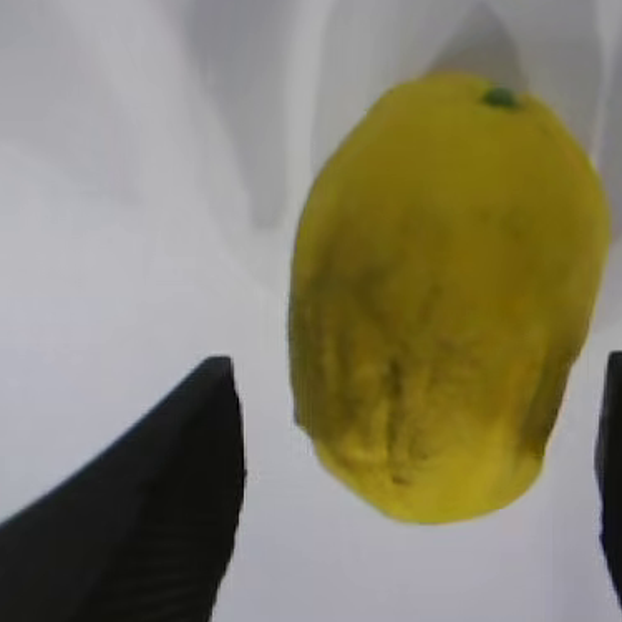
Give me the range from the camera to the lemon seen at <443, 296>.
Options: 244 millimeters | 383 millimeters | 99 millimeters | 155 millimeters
99 millimeters
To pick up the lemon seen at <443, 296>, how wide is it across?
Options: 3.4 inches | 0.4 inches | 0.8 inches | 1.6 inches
1.6 inches
